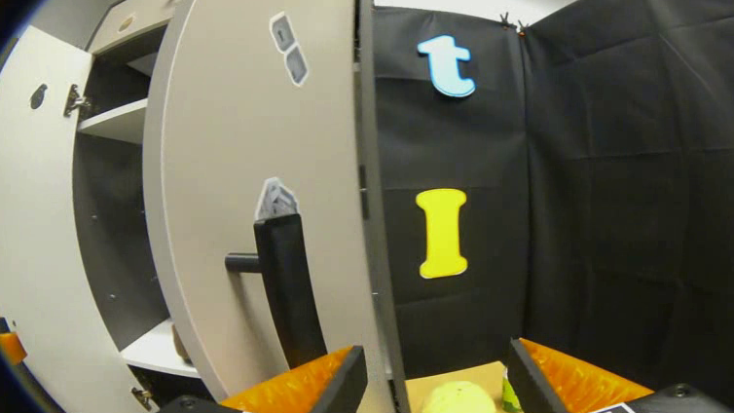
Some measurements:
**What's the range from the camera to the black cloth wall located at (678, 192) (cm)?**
48.7 cm, roughly.

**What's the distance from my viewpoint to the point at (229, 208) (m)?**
About 0.177 m from the camera.

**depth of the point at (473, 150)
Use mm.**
Approximately 1084 mm.

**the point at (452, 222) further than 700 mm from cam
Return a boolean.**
true

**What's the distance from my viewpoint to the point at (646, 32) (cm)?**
Looks like 46.5 cm.

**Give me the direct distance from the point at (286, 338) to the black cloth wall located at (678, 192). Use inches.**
Roughly 34.9 in.

